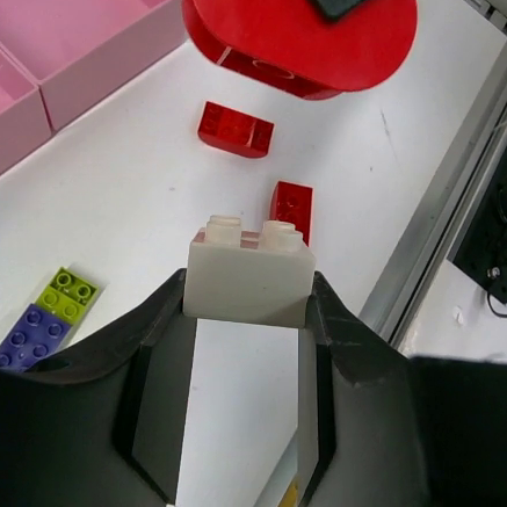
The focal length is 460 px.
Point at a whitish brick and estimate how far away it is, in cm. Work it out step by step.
Position in the image: (246, 279)
Edge pixels: (188, 264), (313, 278)
Apparent span = √((313 − 188)² + (278 − 264)²) = 126 px
Actual span ≈ 3.4 cm
Distance = focal length × actual span ÷ apparent span = 460 × 3.4 ÷ 126 = 12.4 cm
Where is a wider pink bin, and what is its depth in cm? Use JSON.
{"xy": [62, 8], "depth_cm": 39.5}
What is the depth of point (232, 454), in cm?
34.1
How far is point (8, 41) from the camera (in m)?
0.374
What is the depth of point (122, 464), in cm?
7.2
